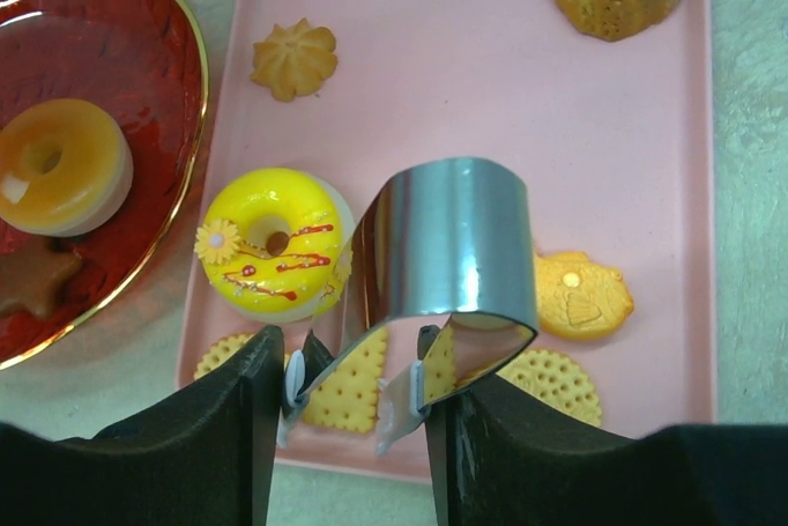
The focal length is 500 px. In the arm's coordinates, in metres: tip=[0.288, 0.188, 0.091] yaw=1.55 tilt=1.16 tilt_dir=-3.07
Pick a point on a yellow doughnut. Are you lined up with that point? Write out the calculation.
Yellow doughnut: at (60, 162)
Spot straight below the gripper: (386, 360)
Offset right in the picture ~ -0.142 m
Offset up in the picture ~ 0.089 m
Picture right, in the arm's axes = (cos(yaw), sin(yaw)) = (cos(1.55), sin(1.55)) = (0.021, 1.000)
Picture up, in the arm's axes = (-sin(yaw), cos(yaw)) = (-1.000, 0.021)
Move = offset right * picture right + offset up * picture up = -0.142 * (0.021, 1.000) + 0.089 * (-1.000, 0.021) = (-0.092, -0.140) m
Goal = tip + move = (0.288, 0.188) + (-0.092, -0.140) = (0.196, 0.048) m
Length of the move = sqrt((-0.092)**2 + (-0.140)**2) = 0.168 m
Lined up (within 0.02 m)? 0.168 >= 0.02, so no
